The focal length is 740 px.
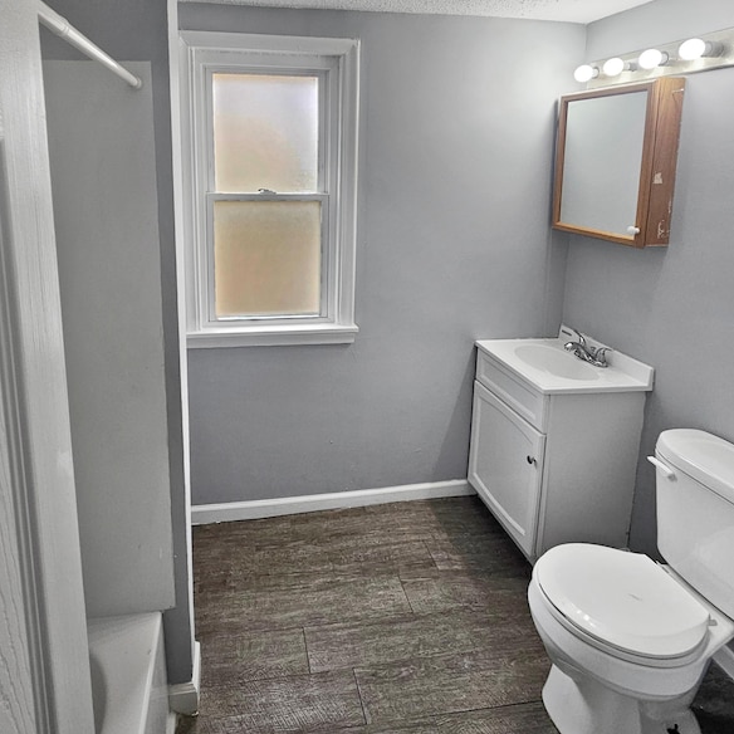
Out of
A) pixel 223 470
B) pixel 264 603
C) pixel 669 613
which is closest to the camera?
pixel 669 613

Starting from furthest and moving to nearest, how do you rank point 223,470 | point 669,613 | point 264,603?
point 223,470 → point 264,603 → point 669,613

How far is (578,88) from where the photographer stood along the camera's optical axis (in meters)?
3.06

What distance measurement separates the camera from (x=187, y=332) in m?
2.98

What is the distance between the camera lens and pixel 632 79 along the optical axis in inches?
106

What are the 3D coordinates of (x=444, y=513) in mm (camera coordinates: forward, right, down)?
(3317, 349, 661)

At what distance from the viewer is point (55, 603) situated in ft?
2.25

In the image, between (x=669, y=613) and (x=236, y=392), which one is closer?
(x=669, y=613)

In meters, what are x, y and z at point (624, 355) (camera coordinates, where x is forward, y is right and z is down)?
(2.85, 1.00, -0.05)

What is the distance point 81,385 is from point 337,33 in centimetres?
179

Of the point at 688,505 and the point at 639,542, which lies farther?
the point at 639,542

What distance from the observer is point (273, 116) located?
2968 millimetres

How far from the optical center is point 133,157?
1.70 meters

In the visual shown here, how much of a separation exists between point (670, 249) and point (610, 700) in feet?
4.87

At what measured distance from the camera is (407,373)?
3.28 metres

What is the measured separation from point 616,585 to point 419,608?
2.73ft

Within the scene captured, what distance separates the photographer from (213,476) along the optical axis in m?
3.21

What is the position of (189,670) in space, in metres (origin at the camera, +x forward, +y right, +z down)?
(2.14, -0.51, 0.88)

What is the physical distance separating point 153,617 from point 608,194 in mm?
2084

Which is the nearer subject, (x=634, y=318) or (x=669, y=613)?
(x=669, y=613)

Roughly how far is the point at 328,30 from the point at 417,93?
0.42 metres

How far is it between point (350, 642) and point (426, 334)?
1357mm

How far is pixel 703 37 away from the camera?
2.30m
